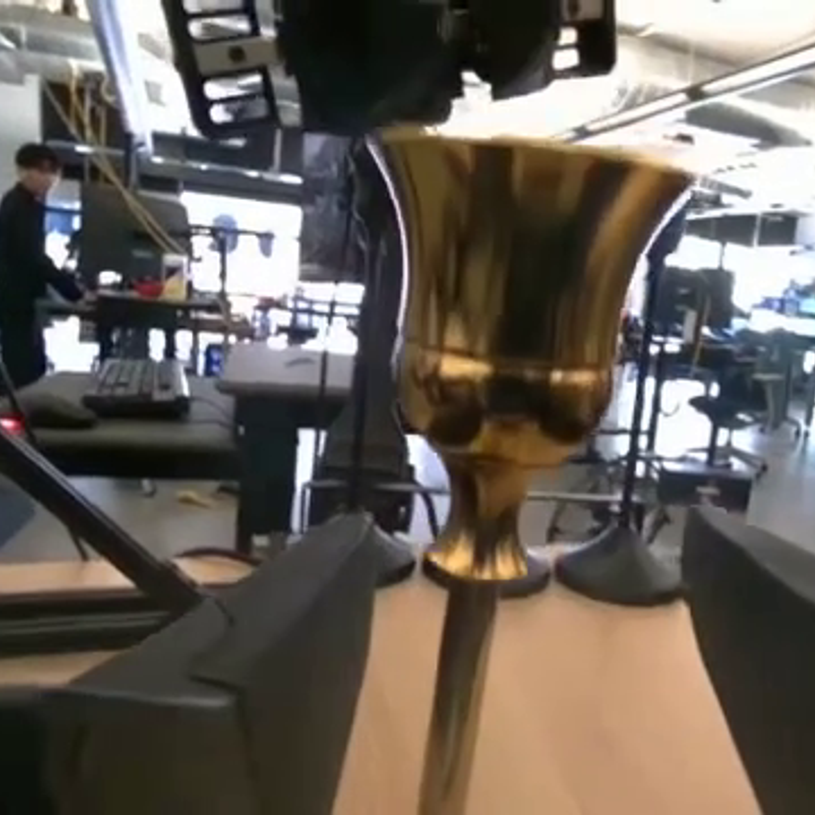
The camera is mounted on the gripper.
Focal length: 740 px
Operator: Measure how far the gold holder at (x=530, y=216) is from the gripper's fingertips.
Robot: 53 mm
